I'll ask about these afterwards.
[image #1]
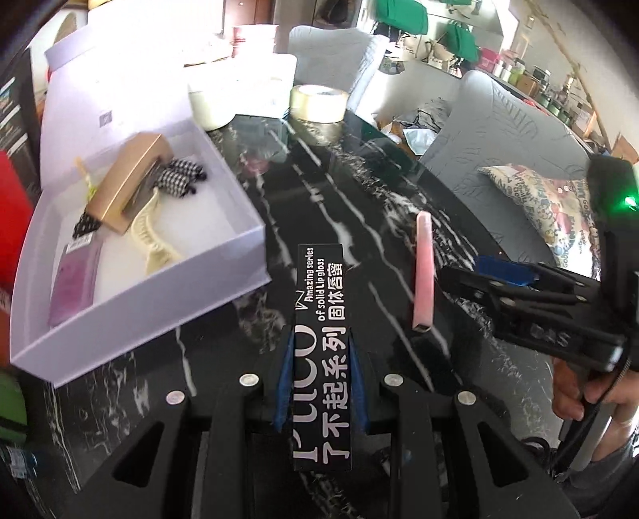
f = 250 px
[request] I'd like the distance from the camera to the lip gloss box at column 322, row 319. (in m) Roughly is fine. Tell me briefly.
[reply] Its depth is about 0.11m.
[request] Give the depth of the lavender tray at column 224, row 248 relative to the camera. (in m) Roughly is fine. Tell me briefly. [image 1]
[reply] I'd estimate 0.13m.
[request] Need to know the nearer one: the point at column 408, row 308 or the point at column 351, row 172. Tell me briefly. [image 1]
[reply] The point at column 408, row 308 is closer.
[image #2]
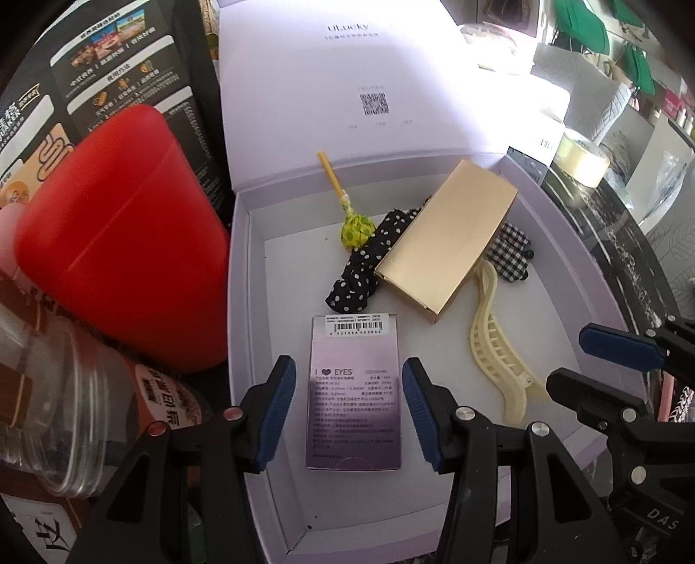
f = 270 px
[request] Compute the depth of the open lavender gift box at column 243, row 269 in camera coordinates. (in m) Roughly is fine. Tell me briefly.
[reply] The camera is 0.15m from the open lavender gift box at column 243, row 269.
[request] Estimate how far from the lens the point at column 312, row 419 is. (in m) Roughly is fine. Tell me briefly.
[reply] The depth is 0.13m.
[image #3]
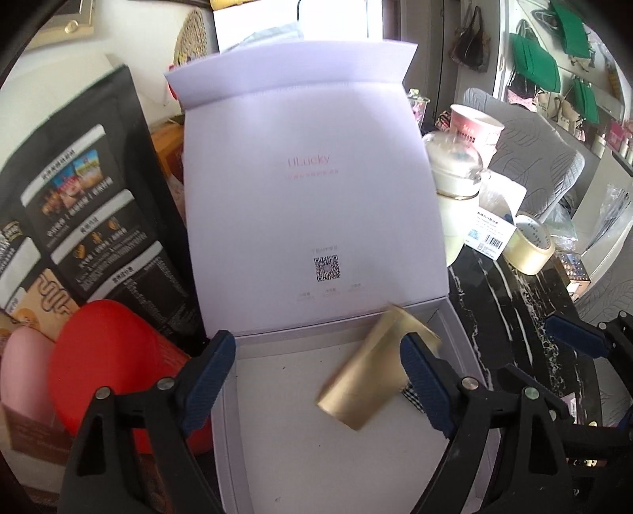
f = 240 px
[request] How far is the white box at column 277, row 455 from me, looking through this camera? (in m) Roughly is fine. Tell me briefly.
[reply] It's 0.17m away.
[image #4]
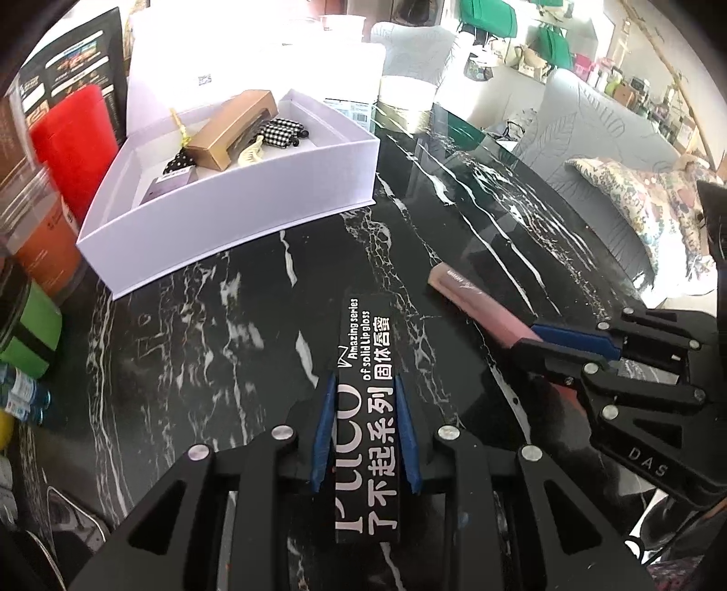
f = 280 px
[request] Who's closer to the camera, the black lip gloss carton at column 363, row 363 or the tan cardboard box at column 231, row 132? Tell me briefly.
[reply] Should be the black lip gloss carton.
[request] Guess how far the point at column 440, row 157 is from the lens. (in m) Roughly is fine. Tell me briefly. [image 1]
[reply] It's 0.44m away.
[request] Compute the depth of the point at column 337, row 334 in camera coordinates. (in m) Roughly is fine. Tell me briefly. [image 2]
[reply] 0.15m from the camera.
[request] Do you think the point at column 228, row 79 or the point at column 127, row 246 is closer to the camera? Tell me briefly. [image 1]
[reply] the point at column 127, row 246
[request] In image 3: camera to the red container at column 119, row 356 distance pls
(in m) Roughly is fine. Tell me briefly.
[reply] About 0.09m.
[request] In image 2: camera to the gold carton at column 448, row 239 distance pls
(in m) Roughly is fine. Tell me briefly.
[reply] Looks like 0.14m.
